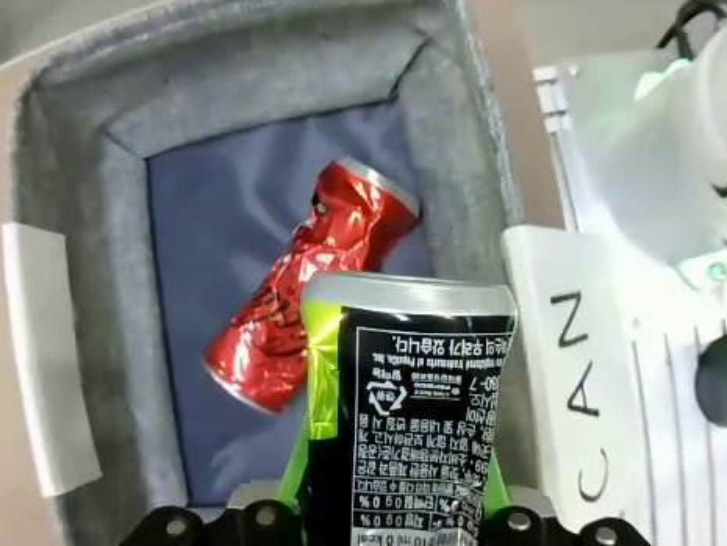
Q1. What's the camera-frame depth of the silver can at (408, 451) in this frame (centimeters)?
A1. about 11.0 cm

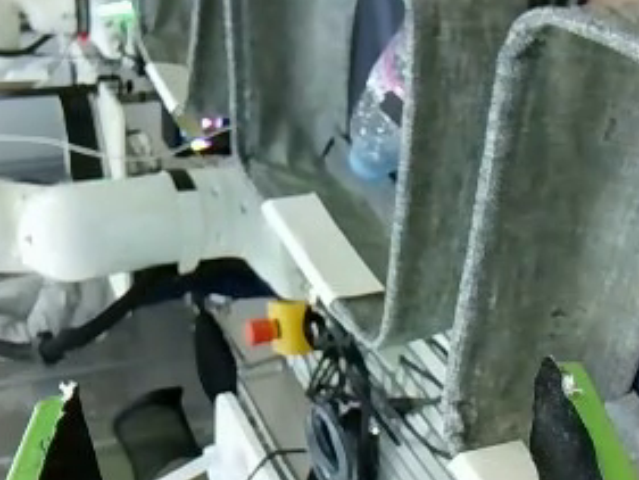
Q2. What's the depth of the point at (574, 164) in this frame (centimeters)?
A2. about 34.9 cm

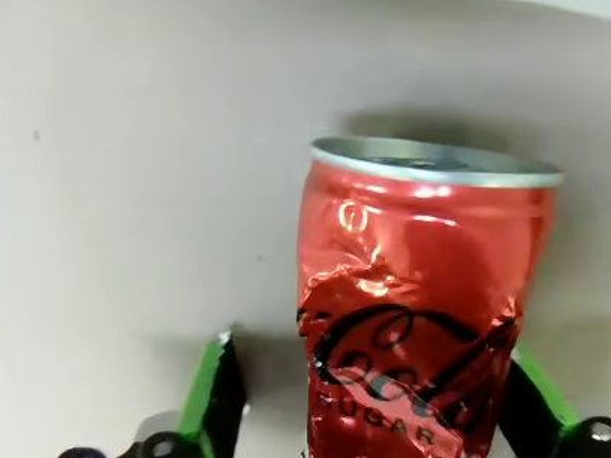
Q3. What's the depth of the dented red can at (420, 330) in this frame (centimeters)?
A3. about 9.3 cm

